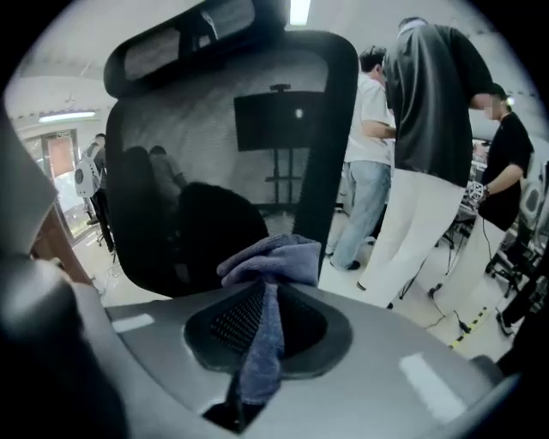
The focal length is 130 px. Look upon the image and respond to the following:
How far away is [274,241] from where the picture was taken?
10.7 cm

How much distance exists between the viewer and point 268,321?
0.298 feet

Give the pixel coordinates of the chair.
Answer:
(224, 171)

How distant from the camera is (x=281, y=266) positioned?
0.323ft

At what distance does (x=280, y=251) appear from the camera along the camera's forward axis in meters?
0.102

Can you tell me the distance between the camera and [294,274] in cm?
10.0

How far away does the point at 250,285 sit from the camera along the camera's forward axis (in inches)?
3.55

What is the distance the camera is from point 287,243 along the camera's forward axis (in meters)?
0.107

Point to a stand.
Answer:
(279, 119)

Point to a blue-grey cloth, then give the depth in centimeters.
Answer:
(269,262), 9.8 centimeters
